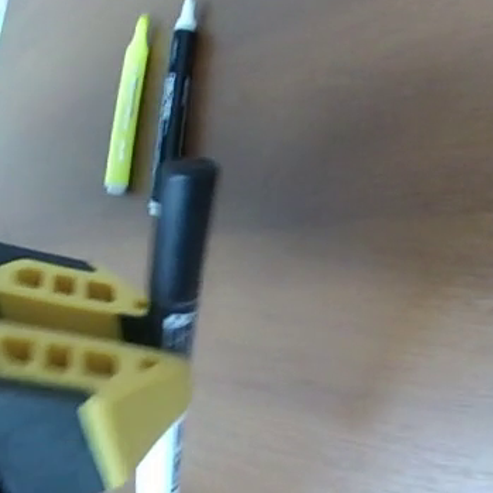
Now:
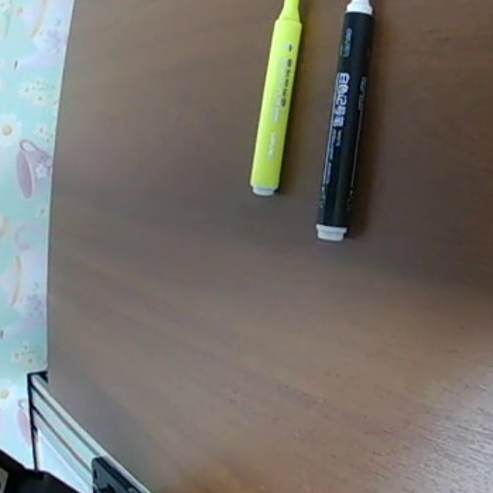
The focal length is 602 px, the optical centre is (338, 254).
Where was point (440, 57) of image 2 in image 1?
[241, 50]
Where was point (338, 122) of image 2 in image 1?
[165, 116]
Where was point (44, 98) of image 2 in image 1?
out of view
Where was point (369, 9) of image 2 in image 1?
[193, 25]
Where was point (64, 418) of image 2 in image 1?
out of view
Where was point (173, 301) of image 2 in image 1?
hidden
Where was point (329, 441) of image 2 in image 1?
hidden
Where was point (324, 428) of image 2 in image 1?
hidden
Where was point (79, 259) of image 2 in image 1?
out of view
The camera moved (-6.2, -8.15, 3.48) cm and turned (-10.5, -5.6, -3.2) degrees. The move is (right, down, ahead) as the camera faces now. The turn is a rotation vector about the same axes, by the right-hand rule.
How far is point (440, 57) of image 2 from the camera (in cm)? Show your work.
Same point in image 1: (241, 50)
Lens distortion: too large to triangulate
Depth by eye ≈ 25.7 cm
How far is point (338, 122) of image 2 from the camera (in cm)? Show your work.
Same point in image 1: (165, 116)
Lens distortion: too large to triangulate
Depth by eye ≈ 28.2 cm
